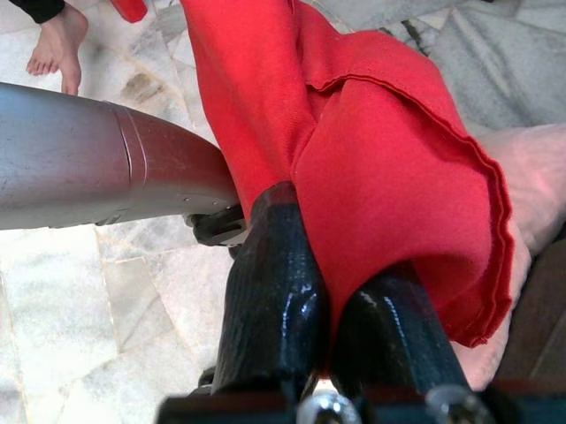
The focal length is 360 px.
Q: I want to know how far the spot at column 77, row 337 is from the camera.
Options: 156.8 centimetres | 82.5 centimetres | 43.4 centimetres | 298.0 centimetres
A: 82.5 centimetres
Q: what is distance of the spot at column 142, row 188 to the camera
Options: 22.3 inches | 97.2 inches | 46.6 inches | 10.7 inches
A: 10.7 inches
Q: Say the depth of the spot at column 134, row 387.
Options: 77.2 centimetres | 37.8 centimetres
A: 77.2 centimetres
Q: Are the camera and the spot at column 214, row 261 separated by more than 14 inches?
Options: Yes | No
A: Yes
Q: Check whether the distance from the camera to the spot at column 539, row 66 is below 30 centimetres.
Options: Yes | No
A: No
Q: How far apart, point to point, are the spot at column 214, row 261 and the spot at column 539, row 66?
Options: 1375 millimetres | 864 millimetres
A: 864 millimetres
